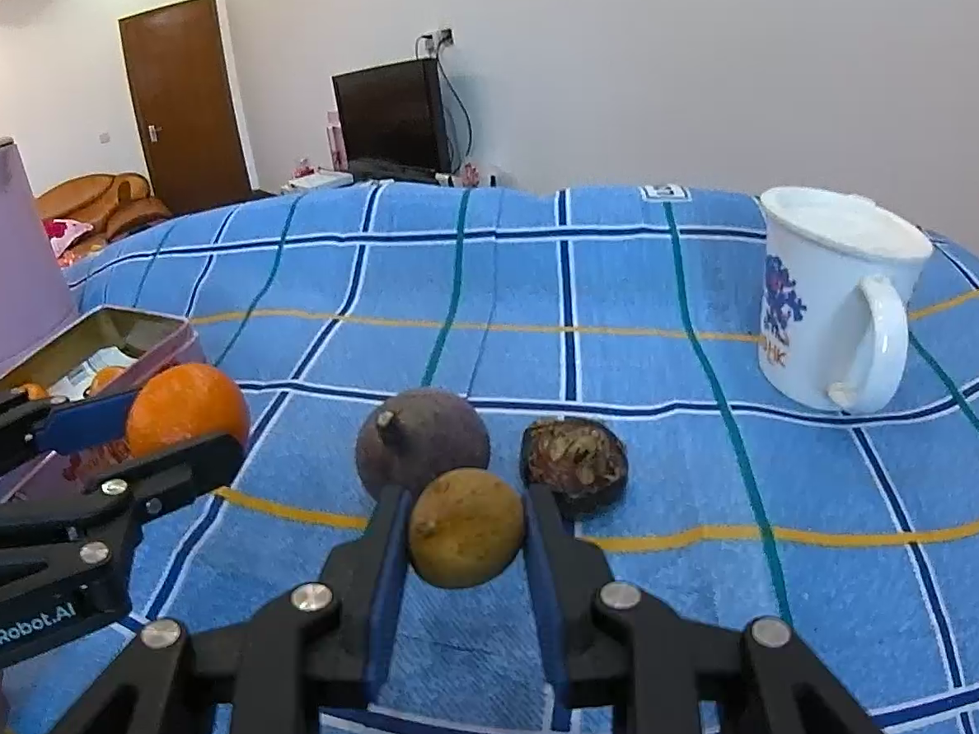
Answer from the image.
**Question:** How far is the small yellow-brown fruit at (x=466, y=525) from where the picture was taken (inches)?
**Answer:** 4.1

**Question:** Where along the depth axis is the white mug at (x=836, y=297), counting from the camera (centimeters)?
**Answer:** 18.1

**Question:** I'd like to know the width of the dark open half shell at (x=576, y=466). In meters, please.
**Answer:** 0.042

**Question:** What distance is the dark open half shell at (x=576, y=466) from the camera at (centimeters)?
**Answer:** 18.2

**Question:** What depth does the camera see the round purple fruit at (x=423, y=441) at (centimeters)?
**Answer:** 17.3

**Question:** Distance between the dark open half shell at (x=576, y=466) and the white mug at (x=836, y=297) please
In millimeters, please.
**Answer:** 144

